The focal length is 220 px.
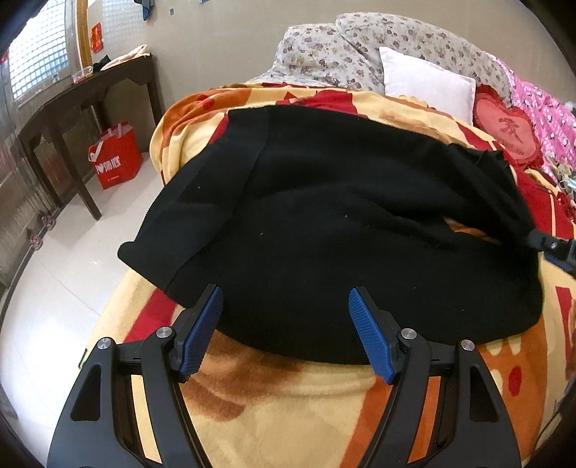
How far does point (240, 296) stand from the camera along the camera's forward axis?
0.441ft

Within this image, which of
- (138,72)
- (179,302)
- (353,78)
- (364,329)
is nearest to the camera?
(364,329)

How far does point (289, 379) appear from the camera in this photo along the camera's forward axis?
0.400ft

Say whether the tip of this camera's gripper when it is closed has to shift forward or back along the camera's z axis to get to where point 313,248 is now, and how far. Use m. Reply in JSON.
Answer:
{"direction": "forward", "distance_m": 0.041}

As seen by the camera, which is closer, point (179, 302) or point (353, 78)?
point (179, 302)

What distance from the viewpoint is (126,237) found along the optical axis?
2.966 ft

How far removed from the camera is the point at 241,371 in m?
0.12

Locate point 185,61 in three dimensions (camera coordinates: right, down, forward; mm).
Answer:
(-631, -1100, 972)

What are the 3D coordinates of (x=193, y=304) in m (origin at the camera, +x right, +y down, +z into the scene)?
(-0.057, 0.043, 0.124)

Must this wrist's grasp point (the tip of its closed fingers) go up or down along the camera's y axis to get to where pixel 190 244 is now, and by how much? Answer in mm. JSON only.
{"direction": "up", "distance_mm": 28}

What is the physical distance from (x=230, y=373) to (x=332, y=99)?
37.0cm

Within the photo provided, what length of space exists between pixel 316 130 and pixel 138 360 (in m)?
0.26

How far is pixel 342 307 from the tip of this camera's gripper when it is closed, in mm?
41

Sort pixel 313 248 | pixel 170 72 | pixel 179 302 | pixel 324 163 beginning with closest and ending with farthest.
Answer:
pixel 179 302 → pixel 313 248 → pixel 324 163 → pixel 170 72

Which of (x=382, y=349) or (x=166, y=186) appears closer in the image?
(x=382, y=349)

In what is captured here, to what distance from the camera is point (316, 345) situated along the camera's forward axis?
0.12 metres

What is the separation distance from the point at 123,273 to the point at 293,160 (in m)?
0.94

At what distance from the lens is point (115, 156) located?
105.2cm

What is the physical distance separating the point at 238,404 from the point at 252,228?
0.14 meters

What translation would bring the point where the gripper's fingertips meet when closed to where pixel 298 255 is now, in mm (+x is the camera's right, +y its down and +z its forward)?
(10, -20, 36)

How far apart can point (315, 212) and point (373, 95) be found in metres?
0.30

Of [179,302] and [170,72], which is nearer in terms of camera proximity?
[179,302]

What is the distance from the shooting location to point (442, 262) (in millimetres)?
162

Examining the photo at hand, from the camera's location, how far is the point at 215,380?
0.12 metres

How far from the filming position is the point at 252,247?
170 millimetres

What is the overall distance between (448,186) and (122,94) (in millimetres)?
2047

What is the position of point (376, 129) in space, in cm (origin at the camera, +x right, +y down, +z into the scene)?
(10.6, -12.4, 22.2)
